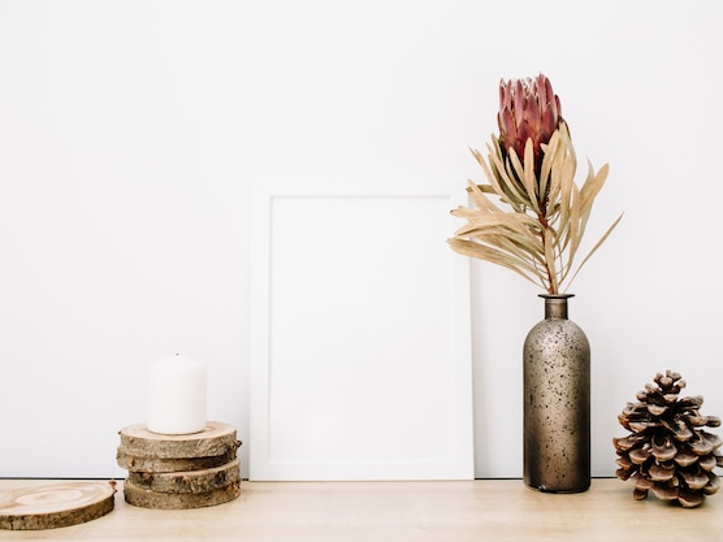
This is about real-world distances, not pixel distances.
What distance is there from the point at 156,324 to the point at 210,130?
1.00 feet

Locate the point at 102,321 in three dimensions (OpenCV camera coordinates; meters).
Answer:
(-0.39, 0.08, 1.01)

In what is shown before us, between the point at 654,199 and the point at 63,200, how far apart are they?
0.90 meters

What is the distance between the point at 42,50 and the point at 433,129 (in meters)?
0.61

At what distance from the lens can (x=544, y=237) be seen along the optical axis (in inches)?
35.9

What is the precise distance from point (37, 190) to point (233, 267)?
319mm

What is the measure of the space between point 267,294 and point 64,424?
14.2 inches

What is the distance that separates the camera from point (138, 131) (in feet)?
3.37

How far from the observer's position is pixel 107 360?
3.31ft

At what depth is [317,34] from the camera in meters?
1.04

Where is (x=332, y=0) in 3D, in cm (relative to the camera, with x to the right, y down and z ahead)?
(-4, -42, 104)

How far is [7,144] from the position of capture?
3.35 ft

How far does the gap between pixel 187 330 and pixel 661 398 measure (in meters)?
0.66

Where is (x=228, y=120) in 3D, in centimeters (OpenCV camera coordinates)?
(-20, -23, 103)

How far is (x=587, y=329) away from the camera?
40.0 inches

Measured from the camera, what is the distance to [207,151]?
1026 mm

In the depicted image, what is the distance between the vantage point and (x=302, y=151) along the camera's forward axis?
103cm

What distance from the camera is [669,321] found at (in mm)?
1022
